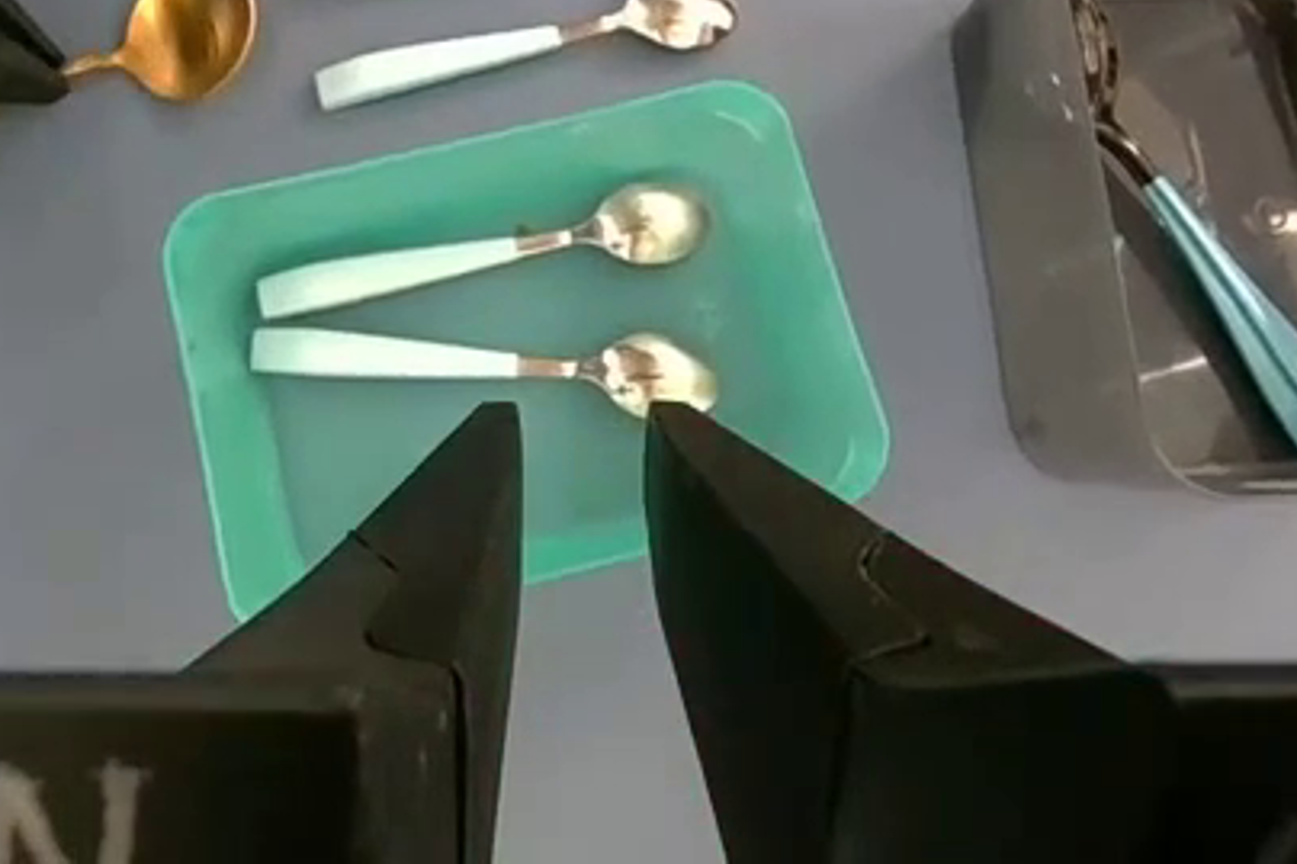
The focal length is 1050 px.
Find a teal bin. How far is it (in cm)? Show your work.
Pixel: (255, 464)
Edge pixels: (473, 141), (571, 576)
Apparent size = √((571 - 473)² + (576 - 141)²) = 446 px
Real size ≈ 14.1 cm
Distance = focal length · real size / apparent size = 1050 · 14.1 / 446 = 33.2 cm
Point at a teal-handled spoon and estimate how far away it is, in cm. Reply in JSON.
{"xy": [1234, 303], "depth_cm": 35.2}
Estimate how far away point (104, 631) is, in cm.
33.2
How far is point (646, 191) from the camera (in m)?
0.362
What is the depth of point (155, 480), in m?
0.342
